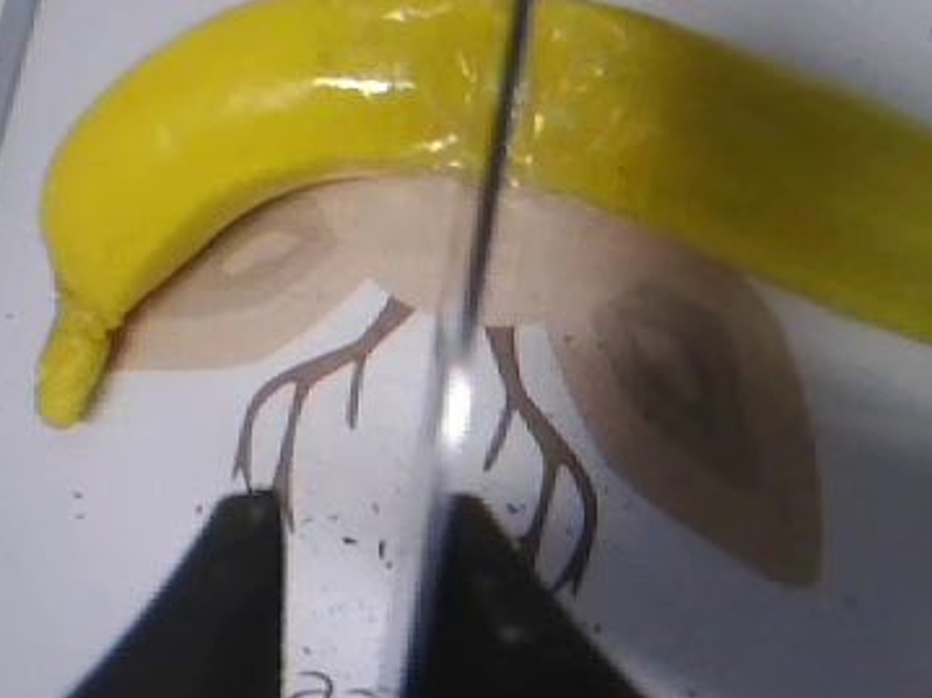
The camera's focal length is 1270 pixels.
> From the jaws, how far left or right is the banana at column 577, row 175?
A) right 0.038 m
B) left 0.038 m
A
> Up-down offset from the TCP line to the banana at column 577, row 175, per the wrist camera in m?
Up 0.013 m.
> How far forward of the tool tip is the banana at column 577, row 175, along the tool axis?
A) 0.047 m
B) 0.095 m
B
